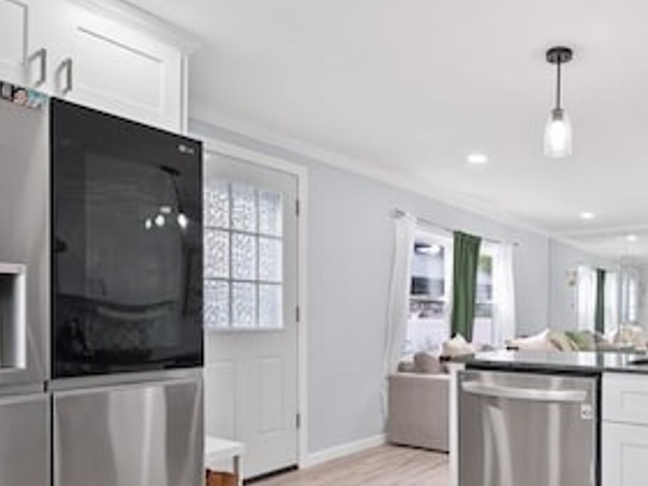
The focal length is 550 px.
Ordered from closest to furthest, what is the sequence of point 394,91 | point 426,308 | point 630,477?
point 630,477 < point 394,91 < point 426,308

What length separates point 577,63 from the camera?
8.86 ft

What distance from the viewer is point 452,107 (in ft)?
11.4

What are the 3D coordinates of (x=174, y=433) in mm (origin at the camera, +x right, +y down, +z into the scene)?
(-562, 794, 2393)

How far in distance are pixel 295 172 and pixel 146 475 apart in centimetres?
255

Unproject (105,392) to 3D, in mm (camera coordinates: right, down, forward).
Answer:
(-747, 569, 2244)

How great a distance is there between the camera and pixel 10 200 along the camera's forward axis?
2.13 metres

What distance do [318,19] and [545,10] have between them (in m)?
0.98

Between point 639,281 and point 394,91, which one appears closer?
point 394,91

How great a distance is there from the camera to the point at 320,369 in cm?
436

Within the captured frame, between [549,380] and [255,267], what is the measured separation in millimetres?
2462

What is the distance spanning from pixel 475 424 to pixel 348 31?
188cm

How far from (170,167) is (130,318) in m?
0.63

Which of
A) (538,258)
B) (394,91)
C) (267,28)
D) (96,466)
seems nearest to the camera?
(96,466)

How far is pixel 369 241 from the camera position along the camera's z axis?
4.90 meters

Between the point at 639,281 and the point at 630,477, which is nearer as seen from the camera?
the point at 630,477

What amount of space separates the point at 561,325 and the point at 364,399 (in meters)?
4.40

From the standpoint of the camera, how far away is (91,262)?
7.40 ft

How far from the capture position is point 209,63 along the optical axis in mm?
3220

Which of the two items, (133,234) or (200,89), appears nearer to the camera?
(133,234)

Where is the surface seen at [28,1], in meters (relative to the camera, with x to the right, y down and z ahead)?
(-0.97, -0.82, 2.45)

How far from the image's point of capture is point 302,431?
4139 millimetres

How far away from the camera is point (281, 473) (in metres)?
3.99
